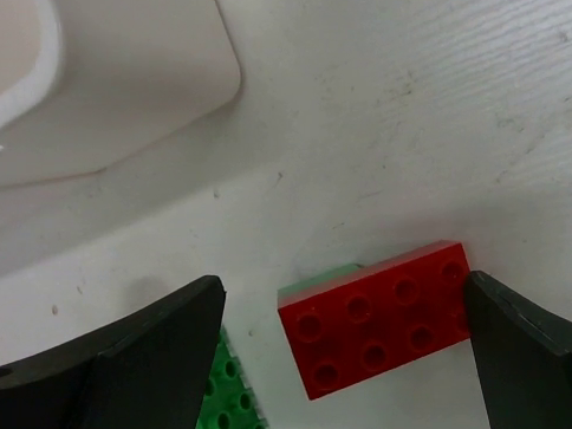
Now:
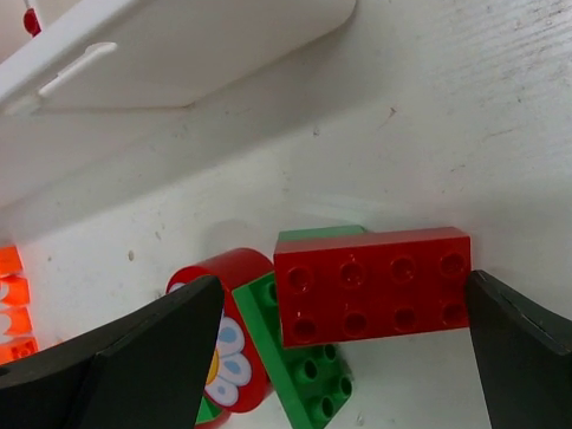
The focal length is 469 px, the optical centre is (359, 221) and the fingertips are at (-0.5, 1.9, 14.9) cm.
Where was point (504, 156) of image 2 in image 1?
[376, 214]
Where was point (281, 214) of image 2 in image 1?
[195, 268]
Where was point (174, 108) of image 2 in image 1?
[84, 174]
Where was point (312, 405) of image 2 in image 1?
out of view
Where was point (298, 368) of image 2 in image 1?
[211, 421]
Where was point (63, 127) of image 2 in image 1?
out of view
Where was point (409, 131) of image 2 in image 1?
[296, 193]
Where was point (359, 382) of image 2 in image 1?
[275, 428]
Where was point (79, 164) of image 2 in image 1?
out of view
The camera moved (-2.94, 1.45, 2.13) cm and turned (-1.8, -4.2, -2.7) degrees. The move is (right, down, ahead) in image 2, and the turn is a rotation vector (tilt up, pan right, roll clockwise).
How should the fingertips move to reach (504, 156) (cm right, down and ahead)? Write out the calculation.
Same point in image 1: (376, 214)
Lens distortion: small
Without the rotation = (376, 214) rotated by (1.8, 4.2, 2.7) degrees = (411, 201)
Disparity in x = 411 - 504 = -93 px
Pixels from centre = 411 - 359 = 52 px
Depth = (focal length · move right - pixels from centre · move ahead) / disparity = (469 · (-2.94) - 52 · 2.13) / (-93) = (-1378.86 - 110.76) / (-93) = -1489.62 / (-93) = 16.0 cm
Right of the camera = (x - centre x) · depth / focal length = (504 - 359) · 16.0 / 469 = 4.9 cm
Down from the camera = (y - centre y) · depth / focal length = (156 - 221) · 16.0 / 469 = -2.2 cm
Offset = (right, down, depth) - fingertips = (4.9, -2.2, 16.0) - (-0.5, 1.9, 14.9) = (5.4, -4.1, 1.1) cm
If I closed now, would that point be between the fingertips? no
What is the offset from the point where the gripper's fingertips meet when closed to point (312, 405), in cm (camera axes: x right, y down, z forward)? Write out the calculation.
Same point in image 1: out of view, so can't triangulate
Depth by eye ≈ 17.7 cm
Right of the camera = (x - centre x) · depth / focal length = (312 - 359) · 17.7 / 469 = -1.8 cm
Down from the camera = (y - centre y) · depth / focal length = (405 - 221) · 17.7 / 469 = 6.9 cm
Offset = (right, down, depth) - fingertips = (-1.8, 6.9, 17.7) - (-0.5, 1.9, 14.9) = (-1.3, 5.0, 2.8) cm
If I closed now, would that point be between the fingertips? no
